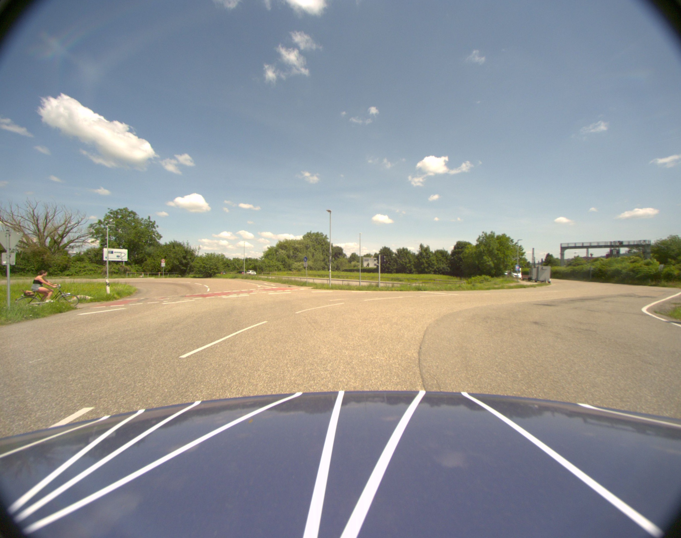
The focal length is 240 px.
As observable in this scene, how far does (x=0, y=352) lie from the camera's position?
536 centimetres

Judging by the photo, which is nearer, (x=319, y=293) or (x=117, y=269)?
(x=319, y=293)

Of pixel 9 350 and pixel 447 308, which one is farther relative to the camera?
pixel 447 308

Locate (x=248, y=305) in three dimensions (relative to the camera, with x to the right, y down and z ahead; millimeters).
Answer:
(-4543, 1642, 11610)

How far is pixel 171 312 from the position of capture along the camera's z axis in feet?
33.7

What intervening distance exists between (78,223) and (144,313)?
207 ft

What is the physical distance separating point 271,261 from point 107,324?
241ft

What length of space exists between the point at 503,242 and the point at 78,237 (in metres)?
87.6

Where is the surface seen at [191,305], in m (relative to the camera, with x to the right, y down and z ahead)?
(-7.51, 1.71, 11.98)

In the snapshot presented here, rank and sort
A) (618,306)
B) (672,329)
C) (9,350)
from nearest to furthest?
(9,350) → (672,329) → (618,306)

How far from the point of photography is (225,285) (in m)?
25.5

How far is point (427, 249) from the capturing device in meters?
73.2

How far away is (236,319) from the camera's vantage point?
8.50m

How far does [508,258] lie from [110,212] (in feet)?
276

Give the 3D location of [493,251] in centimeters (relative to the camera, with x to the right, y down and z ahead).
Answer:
(2949, -398, 4649)

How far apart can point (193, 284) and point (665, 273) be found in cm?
5432

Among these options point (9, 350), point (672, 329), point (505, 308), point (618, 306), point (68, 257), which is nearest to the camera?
point (9, 350)

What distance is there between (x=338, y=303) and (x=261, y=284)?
1662 centimetres

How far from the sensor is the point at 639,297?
15.6 m

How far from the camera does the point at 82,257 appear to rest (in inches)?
1962

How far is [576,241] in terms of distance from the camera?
64403 mm

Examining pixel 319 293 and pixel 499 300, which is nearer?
pixel 499 300

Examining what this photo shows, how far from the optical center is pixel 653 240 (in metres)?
63.8
